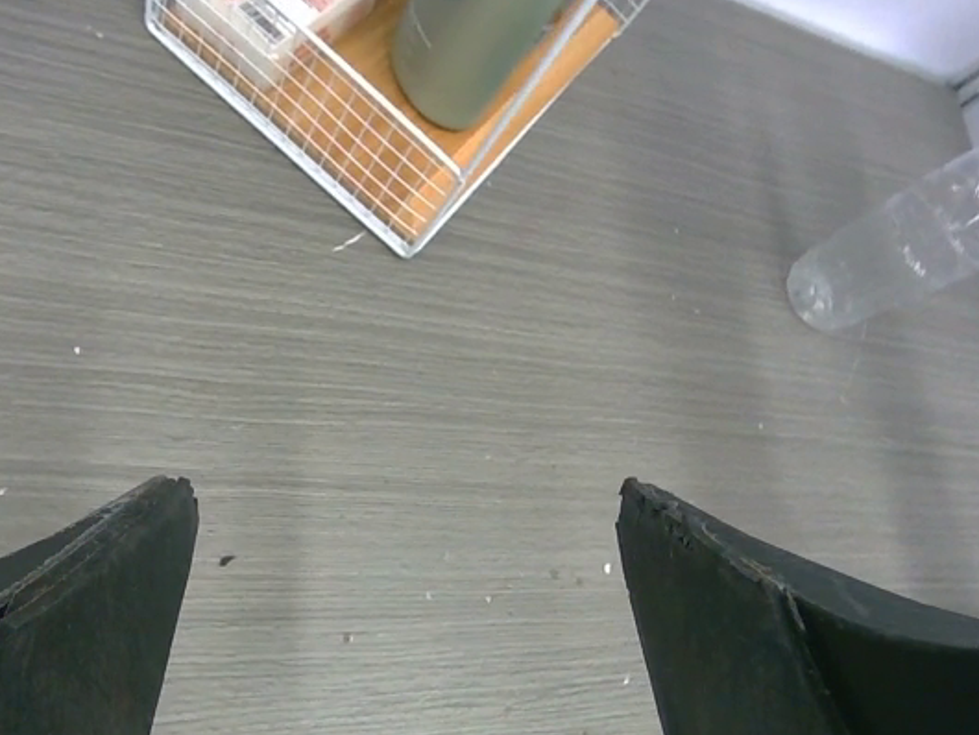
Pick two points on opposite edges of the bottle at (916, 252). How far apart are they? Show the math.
Real size ≈ 6.7 cm
Endpoints: (889, 200), (936, 289)
Size in pixels = √((936 - 889)² + (289 - 200)²) = 101 px
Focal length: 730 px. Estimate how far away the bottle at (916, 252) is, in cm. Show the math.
Distance from the camera = focal length × real size / size in pixels = 730 × 6.7 / 101 = 48.4 cm
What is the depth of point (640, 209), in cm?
51.9
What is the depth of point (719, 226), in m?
0.548
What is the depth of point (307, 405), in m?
0.377
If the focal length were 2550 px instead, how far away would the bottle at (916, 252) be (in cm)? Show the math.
Distance from the camera = focal length × real size / size in pixels = 2550 × 6.7 / 101 = 169.2 cm
